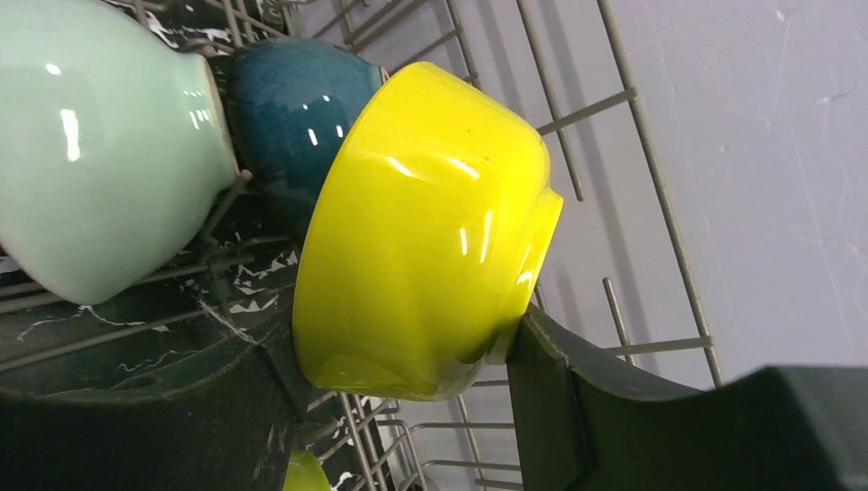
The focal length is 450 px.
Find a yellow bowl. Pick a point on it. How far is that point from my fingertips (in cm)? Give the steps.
Where the fingertips would meet: pixel (411, 302), depth ≈ 14.9 cm
Yellow bowl: pixel (430, 226), depth ≈ 10.3 cm
Ahead = object depth - fingertip depth = 10.3 - 14.9 = -4.6 cm
Right of the fingertips ≈ 0.7 cm
Down from the fingertips ≈ -2.3 cm
Distance = √(ahead² + right² + down²) = √((-4.6)² + 0.7² + (-2.3)²) = 5.2 cm
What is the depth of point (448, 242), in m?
0.104
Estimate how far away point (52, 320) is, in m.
0.203
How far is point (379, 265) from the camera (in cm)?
10.3
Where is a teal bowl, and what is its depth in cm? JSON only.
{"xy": [291, 114], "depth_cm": 21.5}
